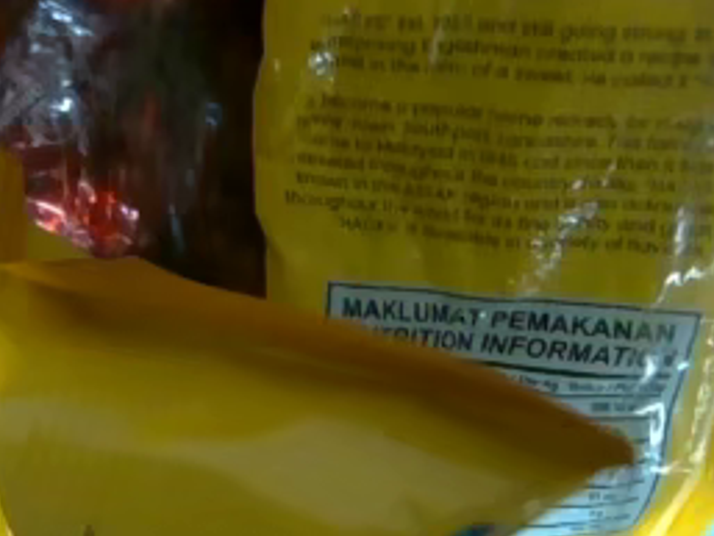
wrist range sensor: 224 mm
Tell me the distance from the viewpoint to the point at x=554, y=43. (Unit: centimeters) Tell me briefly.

9.5 cm or so.

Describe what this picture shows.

A blurry close-up of shiny yellow packaging, one piece printed with a block of text and a nutrition information panel, with a dark area and reddish glints at the upper left.

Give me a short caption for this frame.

Close-up of glossy yellow food packaging

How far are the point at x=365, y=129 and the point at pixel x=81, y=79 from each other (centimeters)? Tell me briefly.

Close to 3.3 cm.

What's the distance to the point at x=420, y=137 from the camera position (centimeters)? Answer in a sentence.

I'd say 9.9 cm.

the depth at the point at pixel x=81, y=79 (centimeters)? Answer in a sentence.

It's about 10.1 cm away.

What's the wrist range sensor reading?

The wrist range sensor reads 224 mm.

